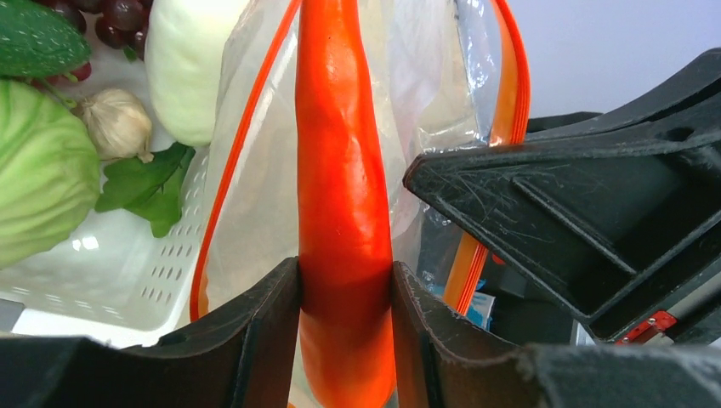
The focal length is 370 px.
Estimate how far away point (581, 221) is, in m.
0.124
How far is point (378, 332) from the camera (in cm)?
13.5
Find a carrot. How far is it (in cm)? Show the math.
Position in the image: (343, 240)
Opposite edges: (298, 204), (386, 202)
Size in pixels = sqrt((386 - 298)**2 + (204 - 202)**2) = 88 px
Actual size ~ 3.0 cm
Depth = focal length * actual size / size in pixels = 370 * 3.0 / 88 = 12.6 cm
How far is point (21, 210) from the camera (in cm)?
16.7
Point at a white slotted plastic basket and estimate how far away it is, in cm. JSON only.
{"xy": [101, 288], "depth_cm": 24.6}
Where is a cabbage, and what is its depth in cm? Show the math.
Position in the image: (48, 155)
Opposite edges: (49, 98), (49, 248)
Size in pixels = 248 - 98 = 150 px
Actual size ~ 7.7 cm
Depth = focal length * actual size / size in pixels = 370 * 7.7 / 150 = 19.0 cm
